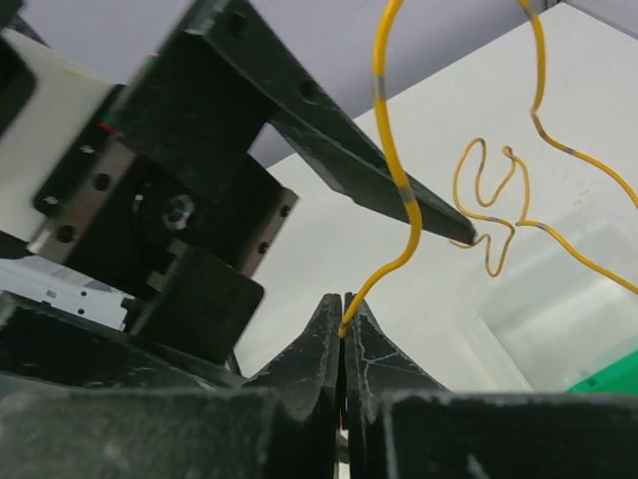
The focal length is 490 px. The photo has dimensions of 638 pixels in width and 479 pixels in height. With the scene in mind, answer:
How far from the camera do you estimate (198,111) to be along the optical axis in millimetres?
172

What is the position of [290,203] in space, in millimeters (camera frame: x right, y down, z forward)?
(-13, -16, 226)

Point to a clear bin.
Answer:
[561, 302]

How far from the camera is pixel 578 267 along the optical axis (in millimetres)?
489

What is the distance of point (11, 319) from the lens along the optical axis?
13.8cm

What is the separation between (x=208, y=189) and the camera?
0.182m

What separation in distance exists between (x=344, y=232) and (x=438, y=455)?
24.39 inches

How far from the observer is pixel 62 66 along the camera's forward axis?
152 mm

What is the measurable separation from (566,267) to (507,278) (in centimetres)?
7.1

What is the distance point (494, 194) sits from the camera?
1.983 ft

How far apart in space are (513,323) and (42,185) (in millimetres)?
463

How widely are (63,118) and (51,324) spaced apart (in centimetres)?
6.3

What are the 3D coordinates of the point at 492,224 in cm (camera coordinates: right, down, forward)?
(21.1, -1.9, 58.0)

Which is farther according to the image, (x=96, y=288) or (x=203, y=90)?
(x=96, y=288)

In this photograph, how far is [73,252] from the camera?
164 mm

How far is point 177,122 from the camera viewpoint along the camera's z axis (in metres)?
0.168

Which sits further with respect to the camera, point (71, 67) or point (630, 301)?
point (630, 301)

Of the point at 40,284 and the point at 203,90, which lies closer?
the point at 203,90
